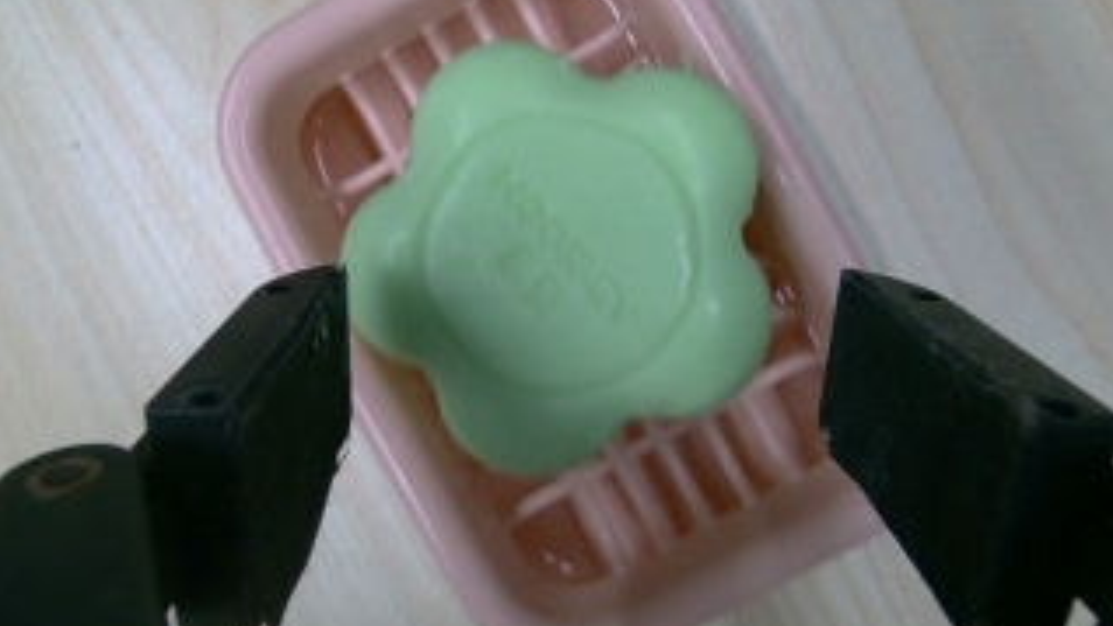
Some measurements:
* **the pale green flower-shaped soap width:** 0.056 m.
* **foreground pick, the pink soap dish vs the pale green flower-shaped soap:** The pale green flower-shaped soap.
